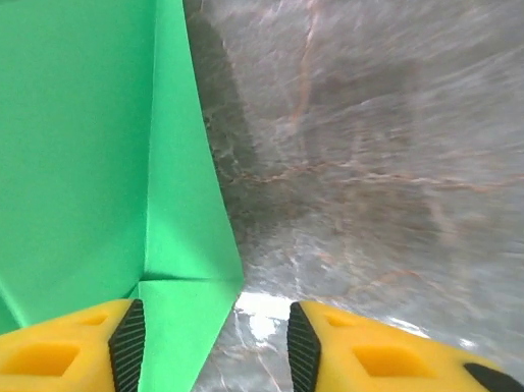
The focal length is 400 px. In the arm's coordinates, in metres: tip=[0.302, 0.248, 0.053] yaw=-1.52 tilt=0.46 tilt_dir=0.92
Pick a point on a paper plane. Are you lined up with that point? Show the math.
Paper plane: pixel (58, 131)
Going straight down, the gripper lands at: (258, 258)
Gap right in the picture ~ -0.048 m
Gap up in the picture ~ 0.042 m
Picture right, in the arm's axes = (cos(yaw), sin(yaw)) = (cos(-1.52), sin(-1.52)) = (0.051, -0.999)
Picture up, in the arm's axes = (-sin(yaw), cos(yaw)) = (0.999, 0.051)
Move = gap right * picture right + gap up * picture up = -0.048 * (0.051, -0.999) + 0.042 * (0.999, 0.051) = (0.040, 0.050) m
New position = tip + move = (0.302, 0.248) + (0.040, 0.050) = (0.342, 0.298) m
Distance to move = sqrt(0.040**2 + 0.050**2) = 0.064 m
Lined up (within 0.02 m)? 0.064 >= 0.02, so no
